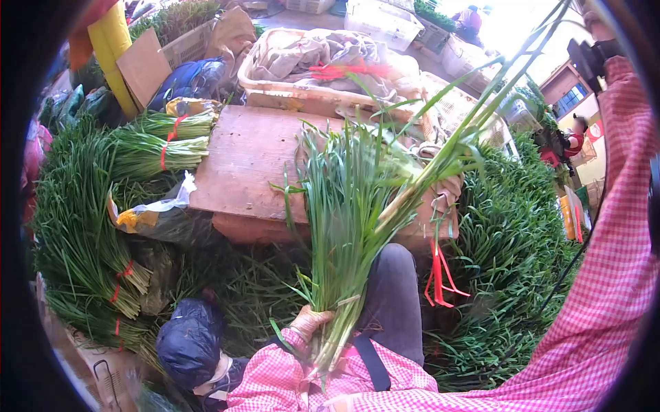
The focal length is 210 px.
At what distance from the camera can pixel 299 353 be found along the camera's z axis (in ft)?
1.098

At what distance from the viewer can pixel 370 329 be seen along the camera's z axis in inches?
14.61

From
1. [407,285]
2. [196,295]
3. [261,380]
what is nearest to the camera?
[261,380]

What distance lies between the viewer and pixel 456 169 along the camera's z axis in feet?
0.867

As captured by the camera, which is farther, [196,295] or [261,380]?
[196,295]

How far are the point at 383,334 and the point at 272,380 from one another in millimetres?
231

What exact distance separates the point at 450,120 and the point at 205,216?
1300 mm

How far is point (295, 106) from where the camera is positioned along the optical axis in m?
0.593

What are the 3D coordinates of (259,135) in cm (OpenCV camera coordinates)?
(-22.4, -18.8, 50.9)

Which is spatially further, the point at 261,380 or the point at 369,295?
the point at 369,295

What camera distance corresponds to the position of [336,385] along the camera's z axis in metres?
0.280

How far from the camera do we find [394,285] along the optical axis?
395 millimetres

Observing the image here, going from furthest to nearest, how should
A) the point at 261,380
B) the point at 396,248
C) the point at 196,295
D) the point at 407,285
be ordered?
the point at 196,295 > the point at 396,248 > the point at 407,285 > the point at 261,380

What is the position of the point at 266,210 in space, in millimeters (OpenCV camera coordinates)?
(-172, 9, 452)

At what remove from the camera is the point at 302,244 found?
0.475 m

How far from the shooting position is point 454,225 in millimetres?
584

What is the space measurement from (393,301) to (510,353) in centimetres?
45.0

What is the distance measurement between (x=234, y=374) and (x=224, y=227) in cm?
32.4

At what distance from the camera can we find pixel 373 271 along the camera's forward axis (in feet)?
1.390

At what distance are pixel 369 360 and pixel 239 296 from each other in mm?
387

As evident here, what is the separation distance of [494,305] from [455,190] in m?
0.400

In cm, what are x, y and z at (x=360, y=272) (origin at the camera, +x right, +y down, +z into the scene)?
(3.4, 13.1, 40.5)
